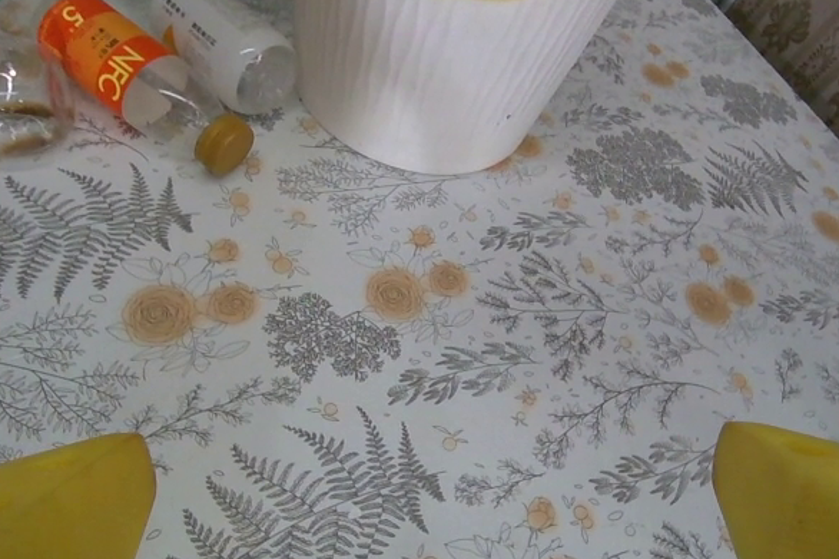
- How far are the pincers' tips from the plastic bottle at (113,58)?
- 14.5 inches
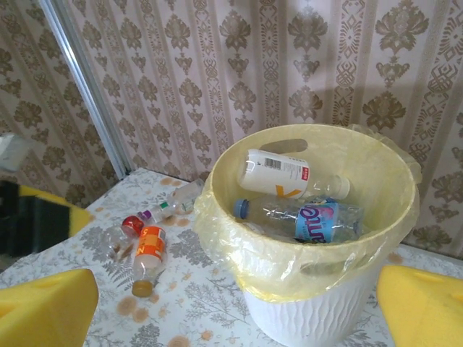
- How far are the pincers' tips from the white-labelled bottle at (268,173)?
- 13.3 inches
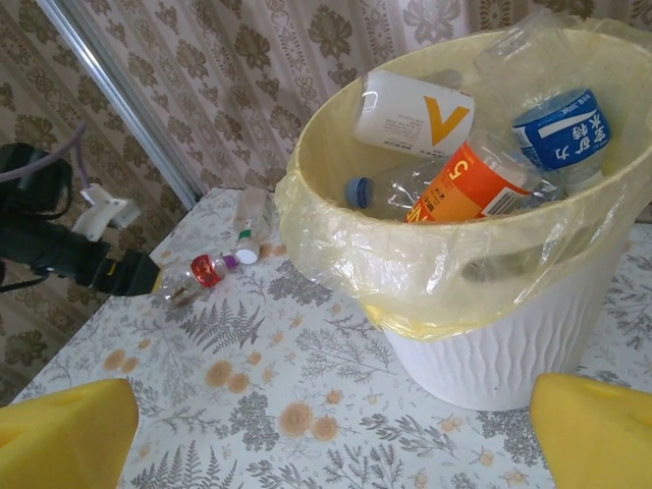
- How far are the pincers' tips from the bin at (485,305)?
- 7.5 inches
